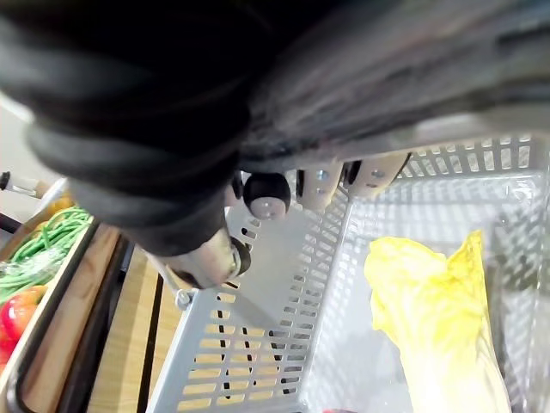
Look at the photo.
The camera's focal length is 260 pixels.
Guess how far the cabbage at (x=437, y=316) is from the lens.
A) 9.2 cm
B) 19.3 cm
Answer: B
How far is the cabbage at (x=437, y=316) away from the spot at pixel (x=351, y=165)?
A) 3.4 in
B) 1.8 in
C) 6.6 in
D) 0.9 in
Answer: C
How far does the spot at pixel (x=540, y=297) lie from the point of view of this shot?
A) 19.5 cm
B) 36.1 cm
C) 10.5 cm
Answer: A
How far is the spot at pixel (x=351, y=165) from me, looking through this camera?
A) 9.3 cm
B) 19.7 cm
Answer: A
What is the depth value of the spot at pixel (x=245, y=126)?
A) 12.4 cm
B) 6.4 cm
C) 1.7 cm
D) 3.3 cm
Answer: B
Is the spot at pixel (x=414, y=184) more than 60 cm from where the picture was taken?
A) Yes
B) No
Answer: B
